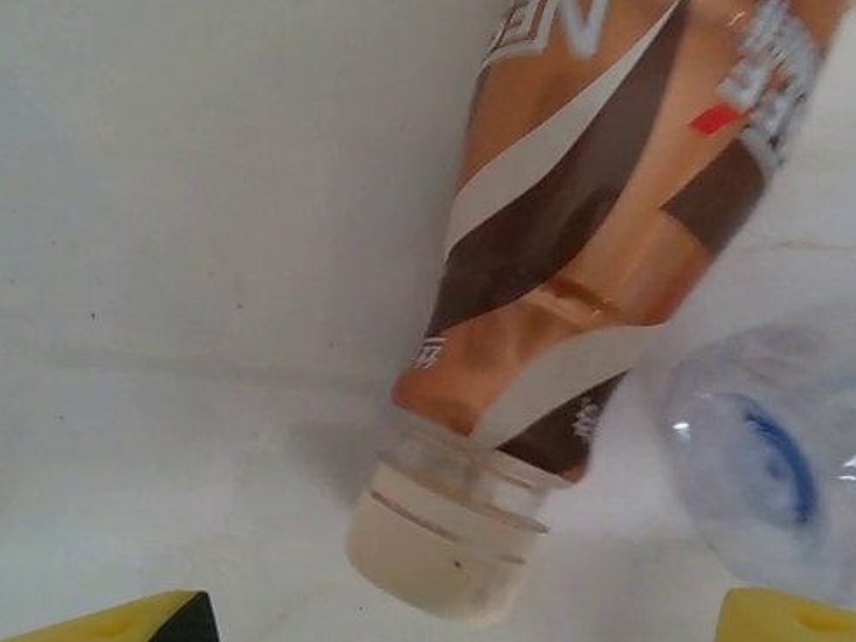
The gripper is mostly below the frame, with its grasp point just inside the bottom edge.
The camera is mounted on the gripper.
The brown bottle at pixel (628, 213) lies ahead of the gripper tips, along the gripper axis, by 35 mm.
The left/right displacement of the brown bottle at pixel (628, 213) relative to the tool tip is 25 mm to the right.
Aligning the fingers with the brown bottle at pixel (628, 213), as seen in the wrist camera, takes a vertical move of 48 mm up.
